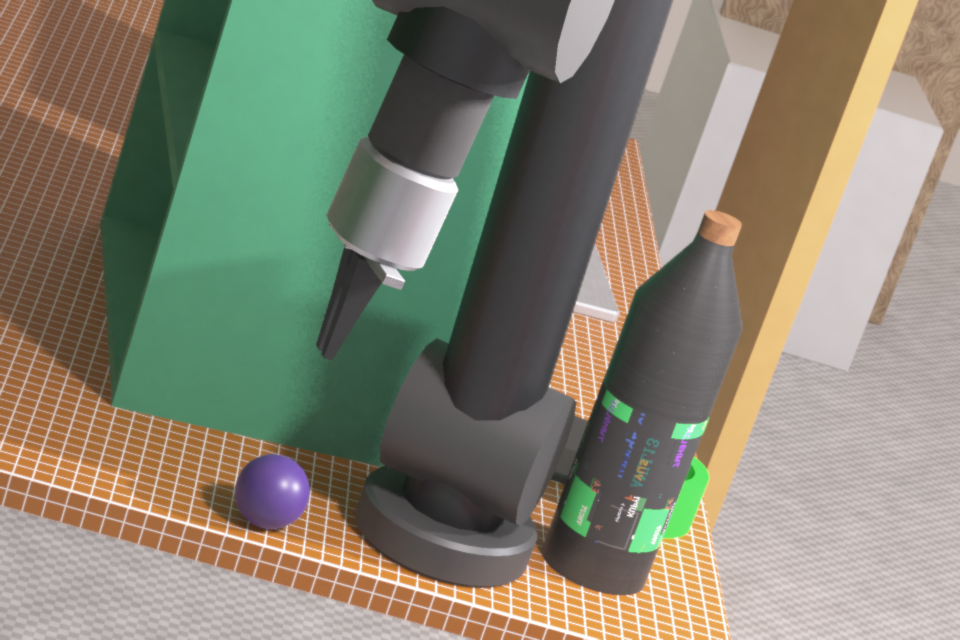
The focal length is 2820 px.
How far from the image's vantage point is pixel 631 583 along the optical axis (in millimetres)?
2232

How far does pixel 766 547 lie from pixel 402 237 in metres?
3.04

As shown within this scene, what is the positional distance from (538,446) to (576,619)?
0.15 metres

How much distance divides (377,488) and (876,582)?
2.53m

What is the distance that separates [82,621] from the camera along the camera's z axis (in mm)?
3657

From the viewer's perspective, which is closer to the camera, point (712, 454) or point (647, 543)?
point (647, 543)

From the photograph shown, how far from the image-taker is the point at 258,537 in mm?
2125

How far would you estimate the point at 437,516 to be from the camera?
2.16 metres

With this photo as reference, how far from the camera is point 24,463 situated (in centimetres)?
211.5

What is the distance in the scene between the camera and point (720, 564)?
4459mm

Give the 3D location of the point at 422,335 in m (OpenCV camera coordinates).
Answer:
(-0.046, 0.012, 2.270)

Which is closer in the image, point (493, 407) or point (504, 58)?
point (504, 58)

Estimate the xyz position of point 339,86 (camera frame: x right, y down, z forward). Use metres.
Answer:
(-0.108, -0.180, 2.174)

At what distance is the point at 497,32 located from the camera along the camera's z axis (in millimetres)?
1564

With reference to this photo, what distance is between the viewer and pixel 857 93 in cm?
366.3

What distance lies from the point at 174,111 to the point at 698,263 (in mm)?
477

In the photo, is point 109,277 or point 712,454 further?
point 712,454
